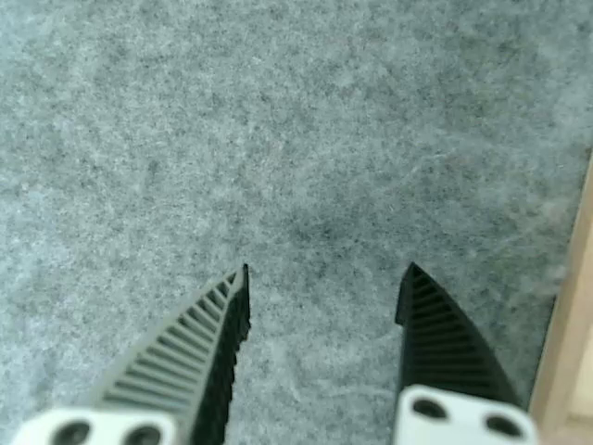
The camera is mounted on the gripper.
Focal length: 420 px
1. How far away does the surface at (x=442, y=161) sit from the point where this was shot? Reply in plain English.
In camera coordinates, the surface at (x=442, y=161) has a depth of 0.161 metres.
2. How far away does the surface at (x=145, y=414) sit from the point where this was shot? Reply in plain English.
In camera coordinates, the surface at (x=145, y=414) has a depth of 0.073 metres.
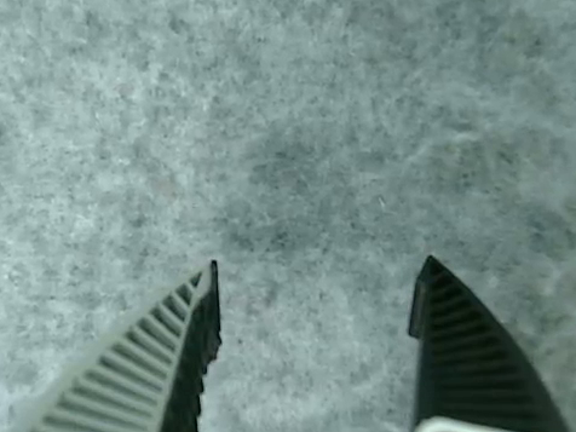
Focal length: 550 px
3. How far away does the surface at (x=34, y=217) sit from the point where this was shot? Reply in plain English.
In camera coordinates, the surface at (x=34, y=217) has a depth of 0.131 metres.
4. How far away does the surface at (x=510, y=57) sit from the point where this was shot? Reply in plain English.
In camera coordinates, the surface at (x=510, y=57) has a depth of 0.129 metres.
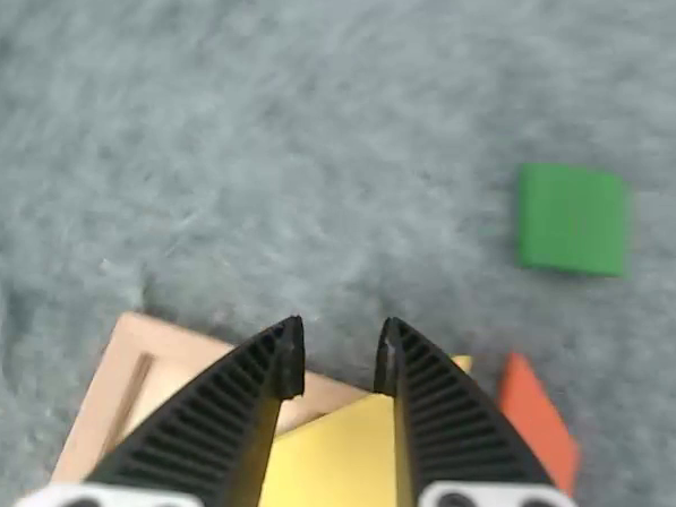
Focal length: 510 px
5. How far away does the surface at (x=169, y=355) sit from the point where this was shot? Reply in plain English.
In camera coordinates, the surface at (x=169, y=355) has a depth of 0.153 metres.
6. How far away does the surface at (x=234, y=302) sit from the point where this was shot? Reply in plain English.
In camera coordinates, the surface at (x=234, y=302) has a depth of 0.165 metres.
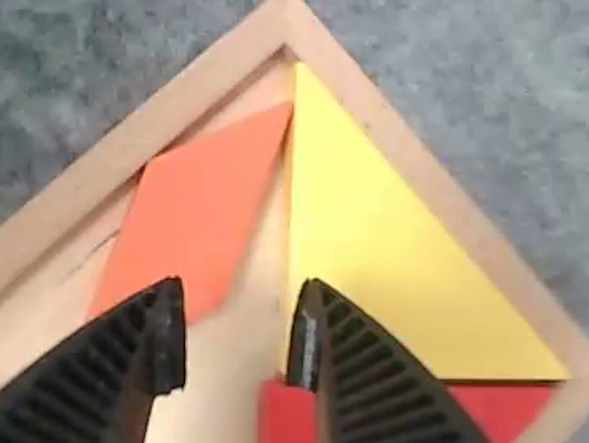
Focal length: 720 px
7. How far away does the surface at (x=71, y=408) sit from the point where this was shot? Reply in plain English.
In camera coordinates, the surface at (x=71, y=408) has a depth of 0.095 metres.
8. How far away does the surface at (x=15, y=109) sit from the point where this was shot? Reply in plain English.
In camera coordinates, the surface at (x=15, y=109) has a depth of 0.152 metres.
